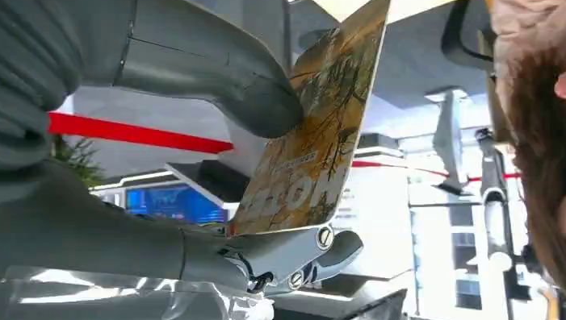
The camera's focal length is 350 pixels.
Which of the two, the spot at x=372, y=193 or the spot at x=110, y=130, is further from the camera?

The spot at x=372, y=193

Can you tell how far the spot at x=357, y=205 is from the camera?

4.61 m

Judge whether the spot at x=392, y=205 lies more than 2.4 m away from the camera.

Yep

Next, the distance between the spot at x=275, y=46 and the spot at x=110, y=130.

0.65 m

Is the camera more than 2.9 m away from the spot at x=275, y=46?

Nope

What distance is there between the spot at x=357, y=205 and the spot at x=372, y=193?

0.26 m

